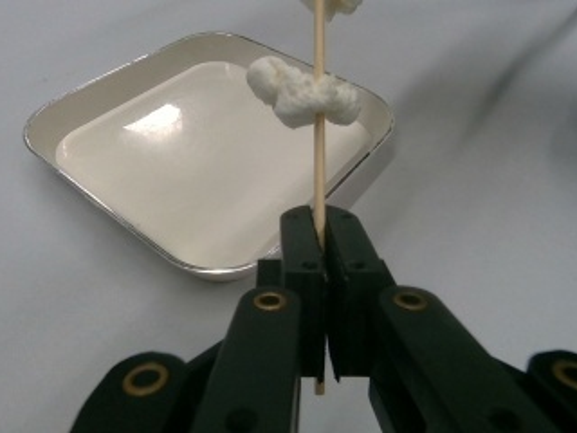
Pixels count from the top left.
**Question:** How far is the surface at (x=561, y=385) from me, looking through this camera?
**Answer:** 5.6cm

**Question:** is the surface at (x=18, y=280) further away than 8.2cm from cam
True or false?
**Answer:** True

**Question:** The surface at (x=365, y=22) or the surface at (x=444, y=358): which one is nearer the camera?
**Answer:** The surface at (x=444, y=358)

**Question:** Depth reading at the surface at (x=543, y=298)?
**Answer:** 16.8cm

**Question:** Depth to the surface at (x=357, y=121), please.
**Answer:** 23.3cm

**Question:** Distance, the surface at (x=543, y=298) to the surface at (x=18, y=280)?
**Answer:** 21.9cm

